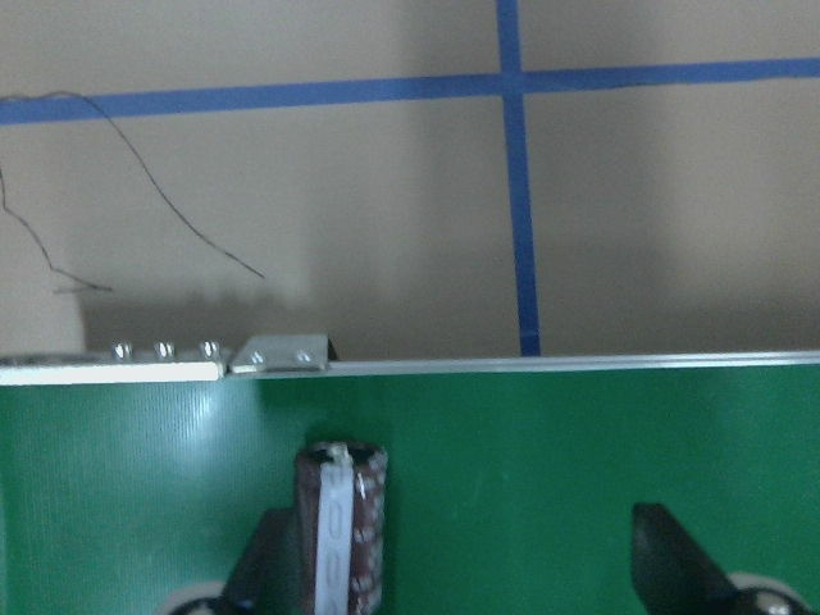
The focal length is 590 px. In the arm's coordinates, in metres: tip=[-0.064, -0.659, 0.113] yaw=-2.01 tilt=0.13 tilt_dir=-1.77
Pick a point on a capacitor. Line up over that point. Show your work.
Capacitor: pixel (340, 474)
Spot straight below the gripper: (425, 450)
Offset right in the image: about -0.032 m
Offset up in the image: about -0.003 m
Image right, in the arm's axes = (cos(yaw), sin(yaw)) = (cos(-2.01), sin(-2.01)) = (-0.425, -0.905)
Image up, in the arm's axes = (-sin(yaw), cos(yaw)) = (0.905, -0.425)
Move = offset right * image right + offset up * image up = -0.032 * (-0.425, -0.905) + (-0.003) * (0.905, -0.425) = (0.011, 0.030) m
Goal = tip + move = (-0.064, -0.659) + (0.011, 0.030) = (-0.053, -0.629) m
Distance to move = sqrt(0.011^2 + 0.030^2) = 0.032 m
Already lined up (within 0.02 m)? 0.032 >= 0.02, so no
